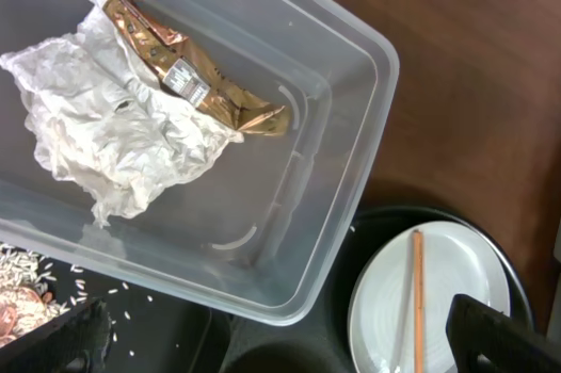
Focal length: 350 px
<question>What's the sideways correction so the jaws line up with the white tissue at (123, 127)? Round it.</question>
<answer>4 inches to the left</answer>
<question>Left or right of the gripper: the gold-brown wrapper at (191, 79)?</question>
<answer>left</answer>
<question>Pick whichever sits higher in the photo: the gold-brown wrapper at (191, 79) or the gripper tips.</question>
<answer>the gold-brown wrapper at (191, 79)</answer>
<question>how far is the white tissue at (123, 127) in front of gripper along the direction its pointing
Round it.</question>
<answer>6 inches</answer>
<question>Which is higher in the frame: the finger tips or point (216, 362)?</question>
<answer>the finger tips</answer>
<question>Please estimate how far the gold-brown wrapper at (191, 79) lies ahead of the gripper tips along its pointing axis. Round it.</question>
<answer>7 inches</answer>
